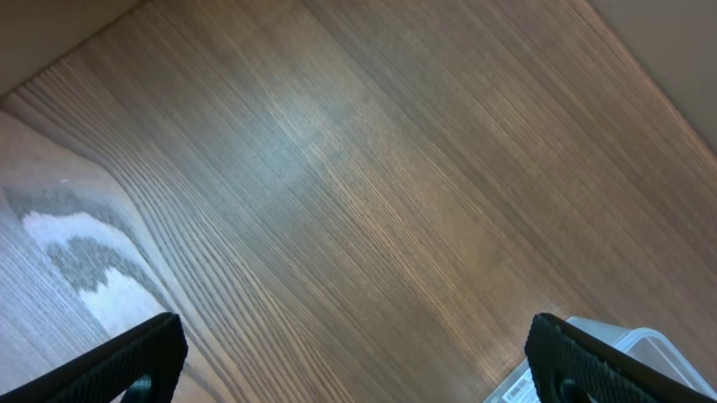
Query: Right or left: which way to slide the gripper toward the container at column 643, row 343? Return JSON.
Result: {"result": "right"}
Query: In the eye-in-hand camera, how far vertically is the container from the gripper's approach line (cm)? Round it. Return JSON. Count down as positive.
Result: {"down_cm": 19}
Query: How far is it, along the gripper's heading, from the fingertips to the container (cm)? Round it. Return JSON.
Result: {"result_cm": 17}
